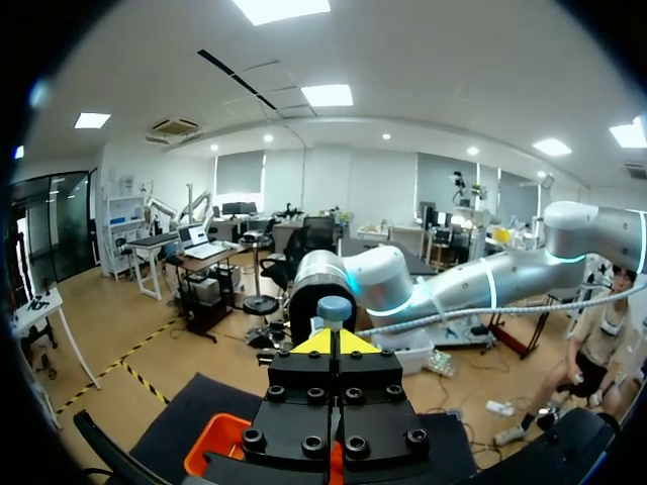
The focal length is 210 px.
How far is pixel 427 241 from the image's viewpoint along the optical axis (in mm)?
4573

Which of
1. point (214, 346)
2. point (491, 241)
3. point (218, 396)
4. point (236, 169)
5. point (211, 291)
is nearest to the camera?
point (218, 396)

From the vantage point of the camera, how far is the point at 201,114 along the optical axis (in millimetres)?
2326

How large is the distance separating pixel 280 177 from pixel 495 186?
550.8 cm

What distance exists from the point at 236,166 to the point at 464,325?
5878 millimetres

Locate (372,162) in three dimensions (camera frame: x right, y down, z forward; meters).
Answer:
(0.885, -2.070, 4.541)

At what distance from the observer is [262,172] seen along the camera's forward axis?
4921 millimetres

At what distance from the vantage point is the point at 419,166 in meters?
4.47

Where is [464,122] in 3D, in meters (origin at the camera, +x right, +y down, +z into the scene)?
(1.961, -1.954, 2.336)

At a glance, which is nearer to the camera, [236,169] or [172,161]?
[172,161]

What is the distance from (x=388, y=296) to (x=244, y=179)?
5.63 metres

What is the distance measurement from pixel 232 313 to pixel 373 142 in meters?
4.12

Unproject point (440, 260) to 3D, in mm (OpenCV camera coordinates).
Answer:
(2276, 158, 4198)

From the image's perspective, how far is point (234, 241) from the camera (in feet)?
15.62

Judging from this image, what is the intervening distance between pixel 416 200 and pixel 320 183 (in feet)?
7.32

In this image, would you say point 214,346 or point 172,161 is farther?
point 172,161

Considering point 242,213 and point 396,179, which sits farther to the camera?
point 242,213

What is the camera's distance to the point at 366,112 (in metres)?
2.73

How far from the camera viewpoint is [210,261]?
154.6 centimetres

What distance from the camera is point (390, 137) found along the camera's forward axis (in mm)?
3603

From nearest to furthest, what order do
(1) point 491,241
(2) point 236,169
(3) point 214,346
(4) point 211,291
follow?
1. (3) point 214,346
2. (4) point 211,291
3. (1) point 491,241
4. (2) point 236,169

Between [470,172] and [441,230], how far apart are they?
1.99 metres

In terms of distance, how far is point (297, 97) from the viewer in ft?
7.45
